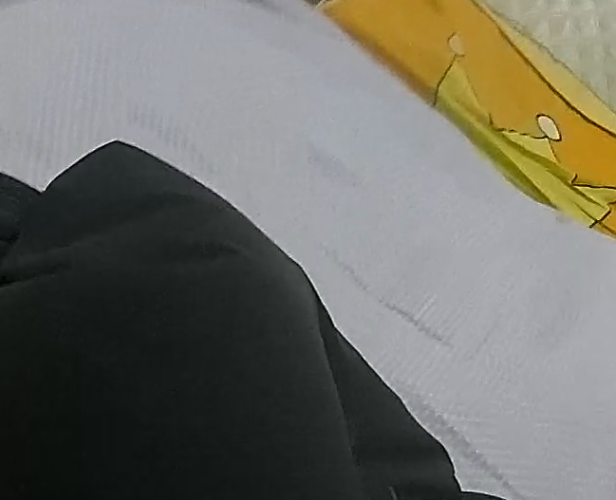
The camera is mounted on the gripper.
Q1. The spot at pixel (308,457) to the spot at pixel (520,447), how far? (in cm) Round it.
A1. approximately 27cm

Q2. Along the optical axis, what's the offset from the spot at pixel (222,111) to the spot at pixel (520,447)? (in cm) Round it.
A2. approximately -10cm

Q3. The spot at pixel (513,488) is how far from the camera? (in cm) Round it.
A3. approximately 27cm

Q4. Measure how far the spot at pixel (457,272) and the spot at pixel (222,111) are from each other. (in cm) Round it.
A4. approximately 19cm

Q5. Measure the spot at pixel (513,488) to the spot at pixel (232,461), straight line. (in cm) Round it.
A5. approximately 25cm

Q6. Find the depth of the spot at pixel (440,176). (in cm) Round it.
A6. approximately 49cm

